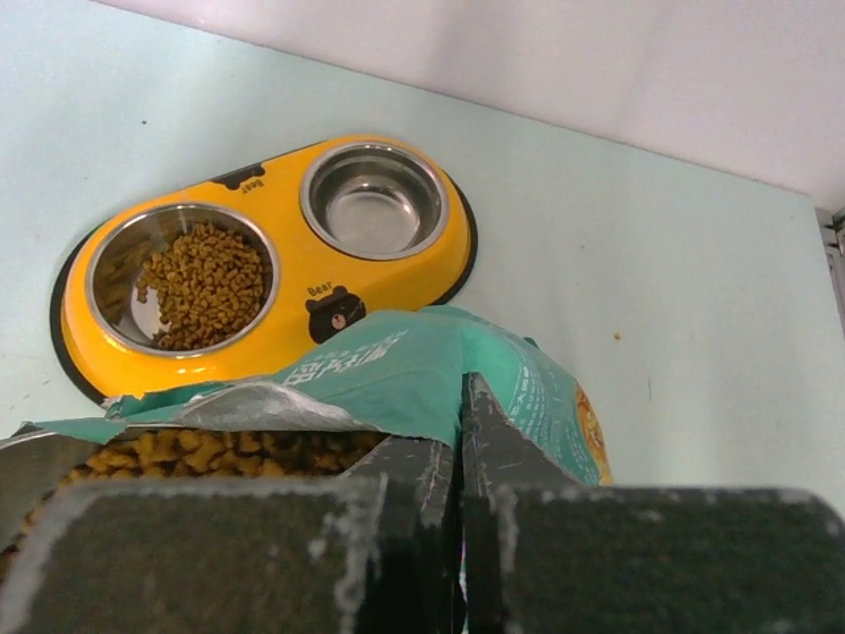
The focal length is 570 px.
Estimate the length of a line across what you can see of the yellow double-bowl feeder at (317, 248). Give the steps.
Real span ≈ 36.2 cm
Opposite edges: (55, 340), (464, 198)
Span in pixels = √((464 - 55)² + (340 - 198)²) = 433 px
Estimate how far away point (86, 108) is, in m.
0.540
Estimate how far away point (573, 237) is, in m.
0.607
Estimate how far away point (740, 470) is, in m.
0.528
